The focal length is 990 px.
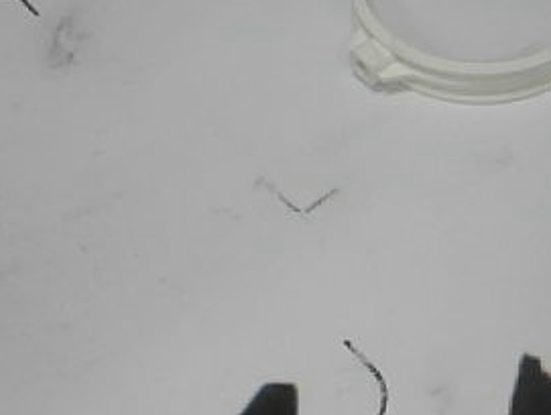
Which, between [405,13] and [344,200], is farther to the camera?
[405,13]

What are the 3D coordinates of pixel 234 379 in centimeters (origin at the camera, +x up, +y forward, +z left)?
(-6.4, 37.7, 1.5)

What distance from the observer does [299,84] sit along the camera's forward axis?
1.479ft

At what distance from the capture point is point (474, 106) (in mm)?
430

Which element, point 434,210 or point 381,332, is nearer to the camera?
point 381,332

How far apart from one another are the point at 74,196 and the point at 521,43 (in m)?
0.207

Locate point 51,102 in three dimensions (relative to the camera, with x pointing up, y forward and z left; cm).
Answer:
(4.6, 46.4, 9.8)

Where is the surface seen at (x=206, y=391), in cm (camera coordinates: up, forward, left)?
(-6.8, 37.6, 2.5)

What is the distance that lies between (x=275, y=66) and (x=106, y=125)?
0.078m

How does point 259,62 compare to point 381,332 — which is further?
point 259,62

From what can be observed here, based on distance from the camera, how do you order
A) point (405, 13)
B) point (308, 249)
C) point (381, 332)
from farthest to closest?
1. point (405, 13)
2. point (308, 249)
3. point (381, 332)

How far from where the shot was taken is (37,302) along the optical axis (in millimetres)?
408

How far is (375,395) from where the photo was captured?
365mm

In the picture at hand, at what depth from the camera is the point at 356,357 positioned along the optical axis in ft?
1.227

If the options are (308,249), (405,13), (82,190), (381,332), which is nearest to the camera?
(381,332)

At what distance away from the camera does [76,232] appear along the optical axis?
0.424 m

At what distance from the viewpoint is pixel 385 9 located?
1.536ft

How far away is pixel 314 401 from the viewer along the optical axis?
367 millimetres

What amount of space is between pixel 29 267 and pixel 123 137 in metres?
0.070

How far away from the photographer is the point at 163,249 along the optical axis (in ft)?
1.356

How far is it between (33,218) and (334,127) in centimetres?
13.0

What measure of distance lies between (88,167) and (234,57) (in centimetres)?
8.3

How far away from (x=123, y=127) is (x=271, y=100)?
65mm
